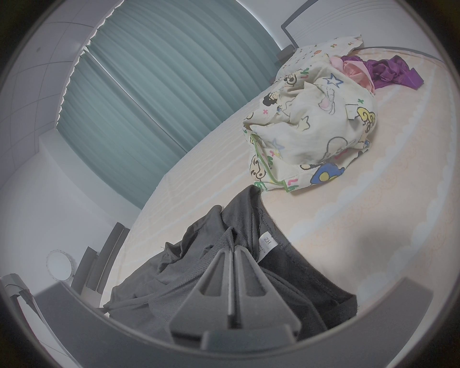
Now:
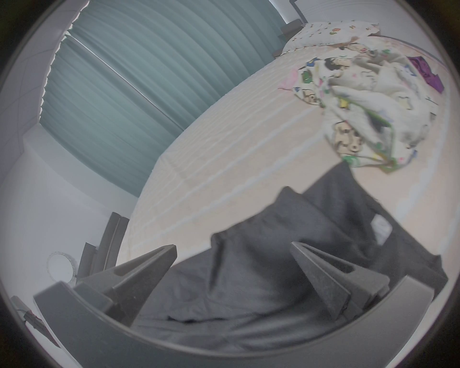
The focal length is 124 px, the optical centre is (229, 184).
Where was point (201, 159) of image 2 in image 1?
[186, 182]
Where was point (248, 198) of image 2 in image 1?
[200, 213]
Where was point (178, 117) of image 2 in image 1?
[183, 141]
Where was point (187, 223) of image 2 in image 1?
[165, 230]
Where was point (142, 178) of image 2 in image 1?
[148, 194]
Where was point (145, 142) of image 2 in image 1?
[153, 161]
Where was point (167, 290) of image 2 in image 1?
[140, 277]
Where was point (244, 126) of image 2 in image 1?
[219, 155]
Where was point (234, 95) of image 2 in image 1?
[227, 124]
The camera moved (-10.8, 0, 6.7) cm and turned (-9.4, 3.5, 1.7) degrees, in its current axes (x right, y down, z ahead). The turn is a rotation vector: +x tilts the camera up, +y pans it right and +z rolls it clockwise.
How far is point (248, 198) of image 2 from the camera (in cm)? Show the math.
Same point in image 1: (200, 213)
Lens distortion: small
Corrected for the turn = (200, 213) rotated by (9.4, -3.5, -1.7) degrees = (193, 193)
Parallax in x = 193 - 248 = -55 px
Pixels from centre = 193 - 229 = -36 px
Depth = (focal length * move right - pixels from centre * move ahead) / parallax = (124 * (-10.8) - (-36) * 6.7) / (-55) = (-1339.2 - (-241.2)) / (-55) = -1098 / (-55) = 20.0 cm
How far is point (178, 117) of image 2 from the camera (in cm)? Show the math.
Same point in image 1: (183, 141)
Lens distortion: too large to triangulate
Depth by eye ~ 129.0 cm
